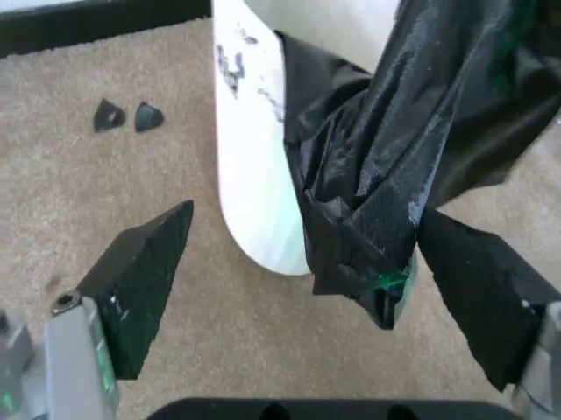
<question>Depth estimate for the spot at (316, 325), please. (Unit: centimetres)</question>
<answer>37.3 centimetres from the camera.</answer>
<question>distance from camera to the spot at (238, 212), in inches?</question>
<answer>13.1 inches, roughly.</answer>
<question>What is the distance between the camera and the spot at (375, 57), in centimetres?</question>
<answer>Roughly 36.5 centimetres.</answer>
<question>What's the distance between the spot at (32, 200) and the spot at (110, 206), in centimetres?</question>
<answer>Straight line: 9.1 centimetres.</answer>
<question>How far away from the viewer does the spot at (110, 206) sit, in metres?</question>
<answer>That's 0.374 metres.</answer>
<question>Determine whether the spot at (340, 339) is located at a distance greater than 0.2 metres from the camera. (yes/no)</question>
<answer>yes</answer>
